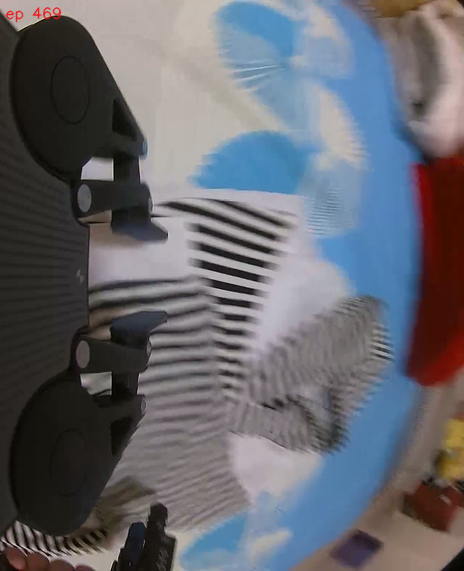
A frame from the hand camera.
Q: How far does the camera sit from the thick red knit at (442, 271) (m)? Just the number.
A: 0.465
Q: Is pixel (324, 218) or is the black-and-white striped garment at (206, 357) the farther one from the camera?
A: pixel (324, 218)
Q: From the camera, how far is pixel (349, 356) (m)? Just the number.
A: 0.361
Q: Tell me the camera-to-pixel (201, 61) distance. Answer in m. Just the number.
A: 0.231
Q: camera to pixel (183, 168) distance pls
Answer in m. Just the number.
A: 0.238
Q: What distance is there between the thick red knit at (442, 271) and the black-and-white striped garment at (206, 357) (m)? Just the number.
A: 0.568
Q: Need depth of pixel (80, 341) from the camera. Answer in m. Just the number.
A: 0.058
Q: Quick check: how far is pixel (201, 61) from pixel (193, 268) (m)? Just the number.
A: 0.245
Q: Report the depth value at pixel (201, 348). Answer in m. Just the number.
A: 0.259
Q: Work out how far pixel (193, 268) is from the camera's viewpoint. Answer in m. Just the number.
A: 0.245
